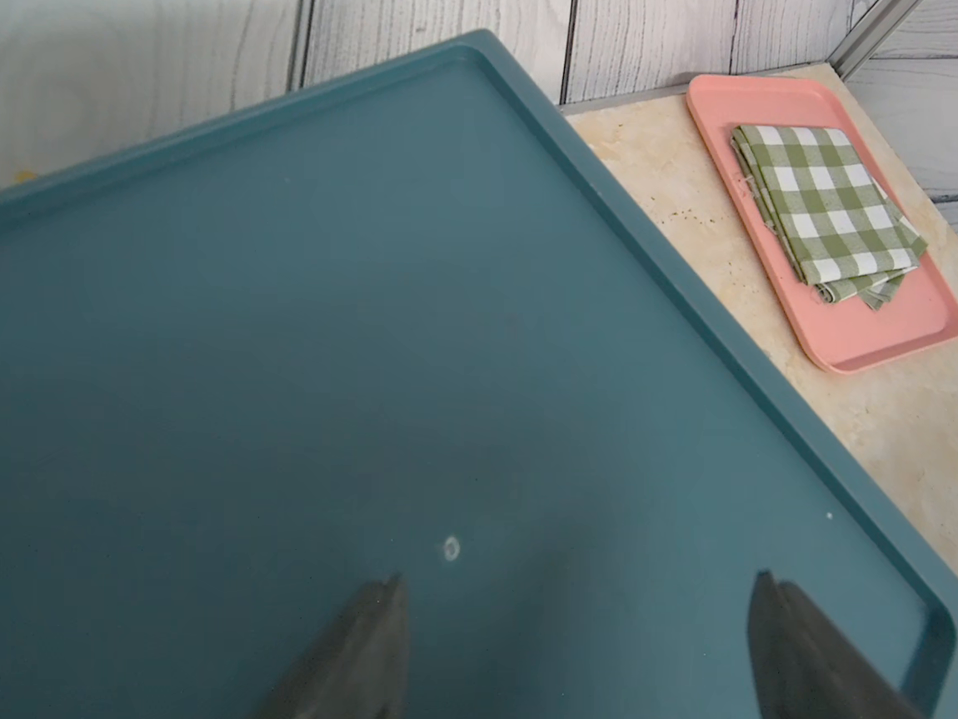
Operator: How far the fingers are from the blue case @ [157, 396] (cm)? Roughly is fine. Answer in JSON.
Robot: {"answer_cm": 8}
